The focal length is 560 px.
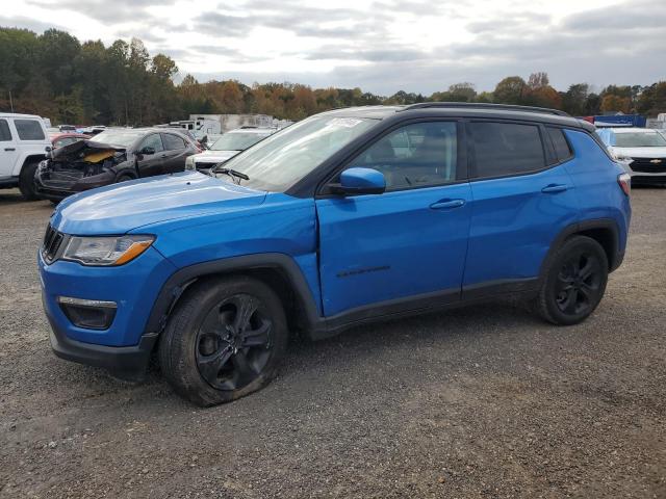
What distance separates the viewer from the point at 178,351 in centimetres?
309

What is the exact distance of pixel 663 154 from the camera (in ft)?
48.1

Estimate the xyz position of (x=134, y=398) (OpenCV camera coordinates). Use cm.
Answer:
(-119, 90, 338)

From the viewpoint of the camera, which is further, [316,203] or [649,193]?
[649,193]

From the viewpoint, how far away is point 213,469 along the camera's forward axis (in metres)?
2.72

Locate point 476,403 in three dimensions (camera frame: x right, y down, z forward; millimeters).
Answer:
(858, 926, 3365)

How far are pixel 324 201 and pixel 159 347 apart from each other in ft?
4.21

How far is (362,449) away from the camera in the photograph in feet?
9.48

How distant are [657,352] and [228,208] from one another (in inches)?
131

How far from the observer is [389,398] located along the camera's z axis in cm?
341

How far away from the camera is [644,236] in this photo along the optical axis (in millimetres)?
8617

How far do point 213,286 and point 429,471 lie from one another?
1.50m

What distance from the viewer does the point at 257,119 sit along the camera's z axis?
52.2 meters

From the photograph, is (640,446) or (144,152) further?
(144,152)

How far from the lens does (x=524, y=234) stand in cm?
418

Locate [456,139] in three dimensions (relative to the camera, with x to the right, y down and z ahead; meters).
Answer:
(0.88, -0.79, 4.03)

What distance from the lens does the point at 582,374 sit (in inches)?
149

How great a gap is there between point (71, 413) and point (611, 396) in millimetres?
3246

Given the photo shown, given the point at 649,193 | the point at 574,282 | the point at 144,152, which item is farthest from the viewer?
the point at 649,193

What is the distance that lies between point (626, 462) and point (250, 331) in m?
2.13

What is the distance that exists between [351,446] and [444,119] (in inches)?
92.4

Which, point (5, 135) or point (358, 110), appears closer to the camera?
point (358, 110)

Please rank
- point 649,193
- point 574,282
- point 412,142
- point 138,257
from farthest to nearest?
point 649,193 → point 574,282 → point 412,142 → point 138,257
